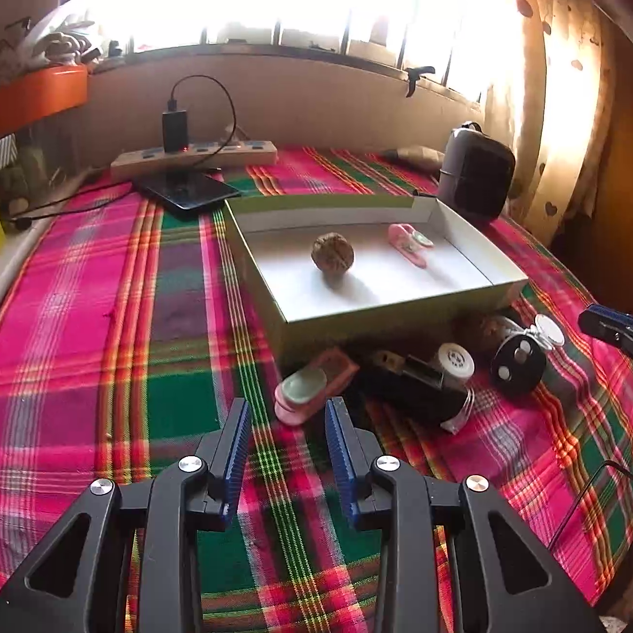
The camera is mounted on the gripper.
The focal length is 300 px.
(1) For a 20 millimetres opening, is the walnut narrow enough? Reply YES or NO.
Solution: NO
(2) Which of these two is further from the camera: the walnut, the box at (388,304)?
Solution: walnut
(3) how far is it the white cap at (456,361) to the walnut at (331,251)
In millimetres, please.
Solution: 114
